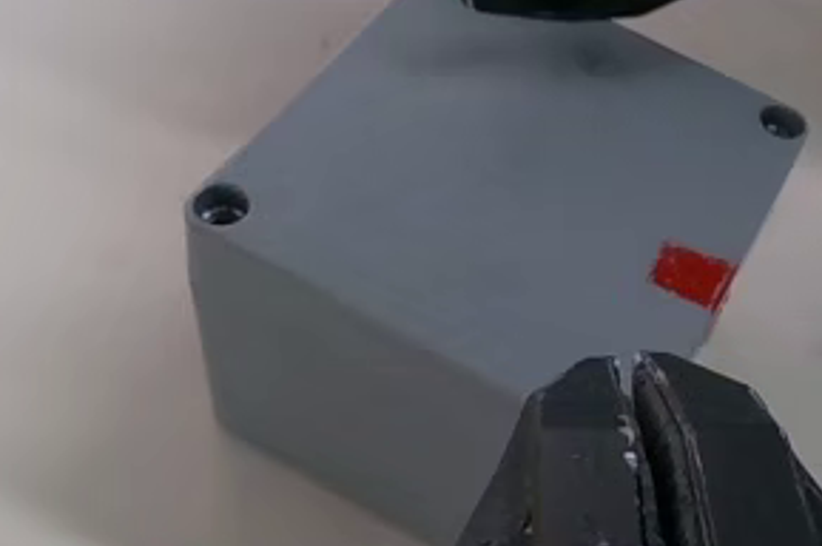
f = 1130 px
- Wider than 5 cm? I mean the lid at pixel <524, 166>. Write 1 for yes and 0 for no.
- 1
